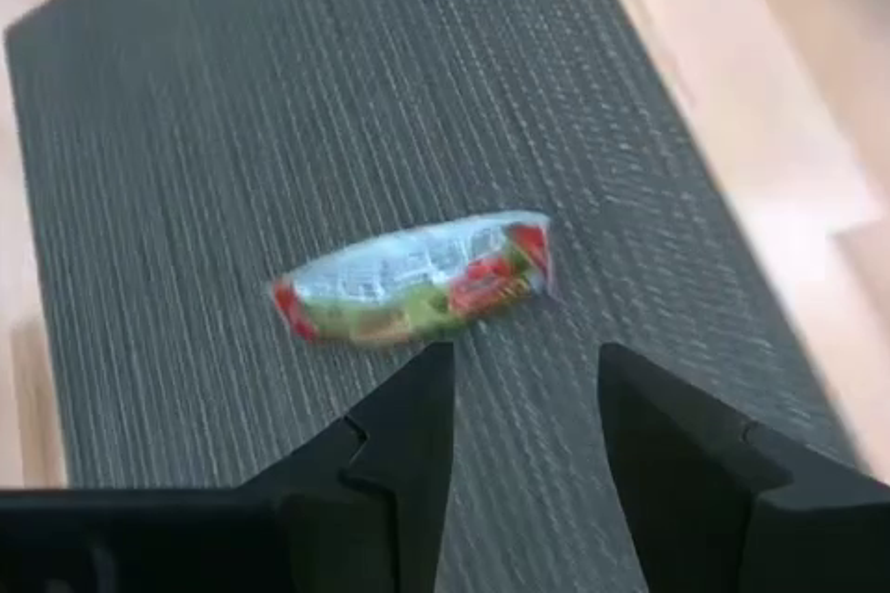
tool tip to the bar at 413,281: 6 inches
